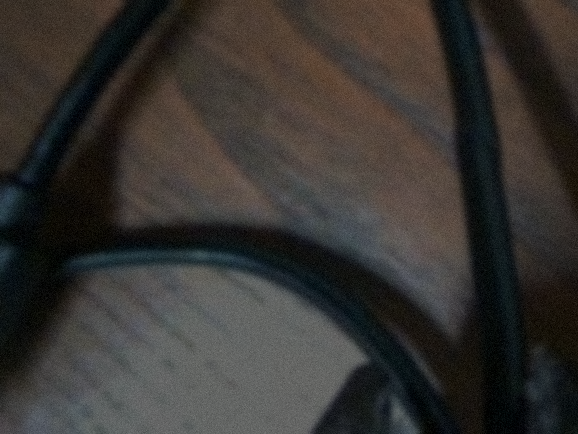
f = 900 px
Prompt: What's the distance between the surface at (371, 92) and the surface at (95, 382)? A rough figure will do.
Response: 5 cm

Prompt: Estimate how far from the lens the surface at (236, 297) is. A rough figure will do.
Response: 12 cm

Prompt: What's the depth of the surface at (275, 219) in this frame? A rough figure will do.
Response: 12 cm

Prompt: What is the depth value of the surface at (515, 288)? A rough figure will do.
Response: 10 cm

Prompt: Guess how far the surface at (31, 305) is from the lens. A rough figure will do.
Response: 13 cm

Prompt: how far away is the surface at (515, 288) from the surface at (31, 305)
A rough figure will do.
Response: 7 cm

